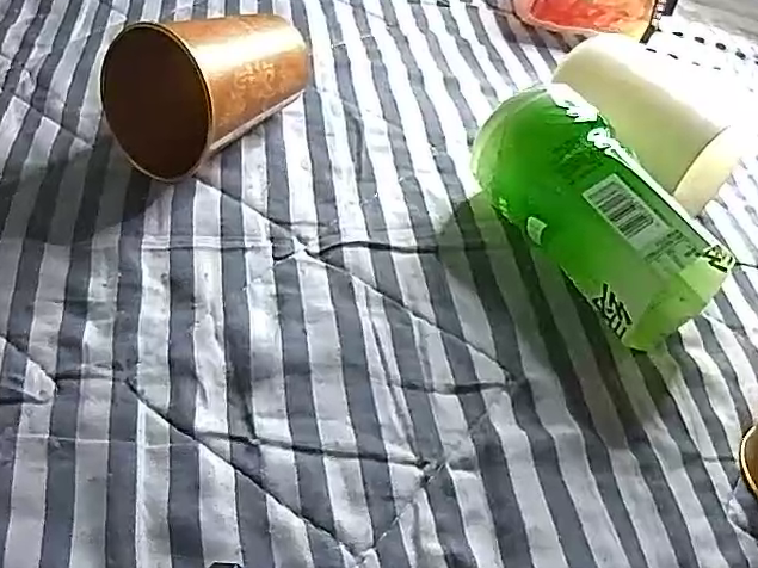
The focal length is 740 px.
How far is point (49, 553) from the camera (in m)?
0.198
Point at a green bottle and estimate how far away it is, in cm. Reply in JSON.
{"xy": [556, 172], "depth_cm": 30.7}
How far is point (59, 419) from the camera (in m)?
0.227
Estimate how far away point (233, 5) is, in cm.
43.2
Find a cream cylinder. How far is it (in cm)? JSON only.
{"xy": [676, 113], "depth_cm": 34.5}
